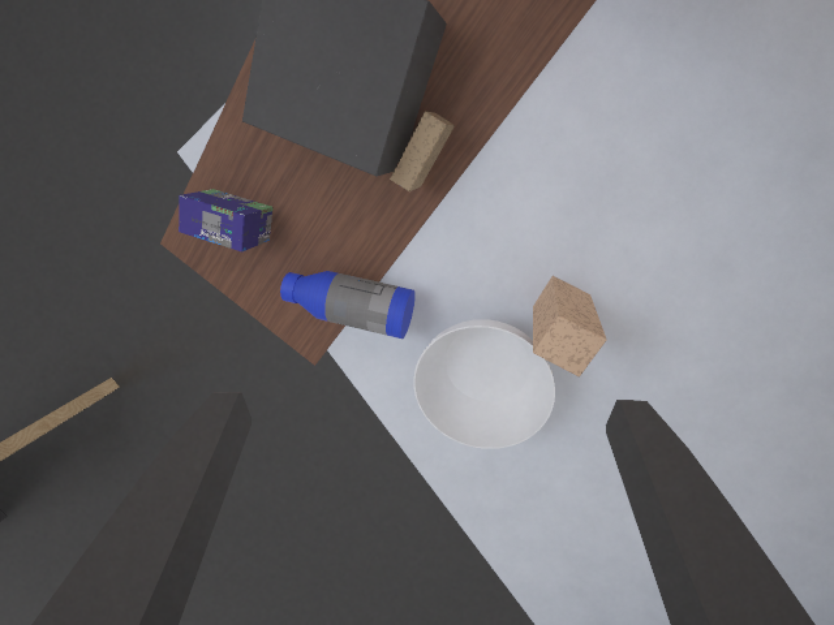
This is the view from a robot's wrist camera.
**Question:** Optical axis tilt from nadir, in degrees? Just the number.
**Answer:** 25

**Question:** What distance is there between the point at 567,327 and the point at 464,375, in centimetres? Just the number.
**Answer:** 16.9

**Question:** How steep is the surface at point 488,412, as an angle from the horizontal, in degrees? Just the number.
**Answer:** 53

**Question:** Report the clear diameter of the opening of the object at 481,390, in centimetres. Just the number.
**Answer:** 12.9

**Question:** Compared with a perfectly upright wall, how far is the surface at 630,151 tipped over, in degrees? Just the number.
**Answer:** 90

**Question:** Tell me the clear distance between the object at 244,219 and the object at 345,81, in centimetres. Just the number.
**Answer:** 8.2

